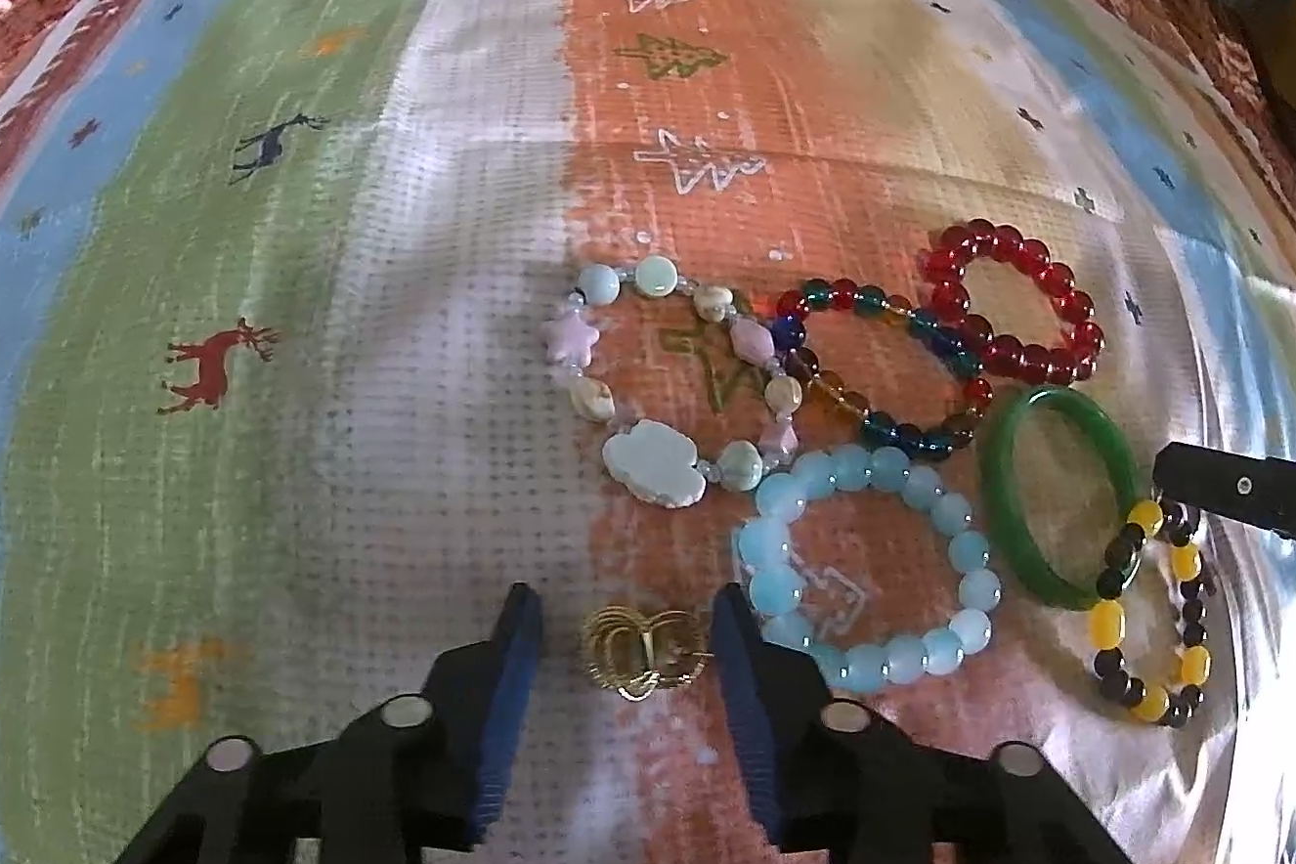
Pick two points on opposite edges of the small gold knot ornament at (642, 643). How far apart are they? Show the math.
Physical size ~ 1.8 cm
Opposite edges: (630, 607), (657, 688)
Size in pixels = sqrt((657 - 630)**2 + (688 - 607)**2) = 85 px
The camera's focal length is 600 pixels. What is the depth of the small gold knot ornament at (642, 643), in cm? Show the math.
Distance from the camera = focal length * physical size / size in pixels = 600 * 1.8 / 85 = 12.7 cm
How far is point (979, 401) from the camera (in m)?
0.156
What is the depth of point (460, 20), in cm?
19.6
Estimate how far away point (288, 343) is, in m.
0.135
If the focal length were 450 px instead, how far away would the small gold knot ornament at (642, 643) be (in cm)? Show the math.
Distance from the camera = focal length * physical size / size in pixels = 450 * 1.8 / 85 = 9.5 cm
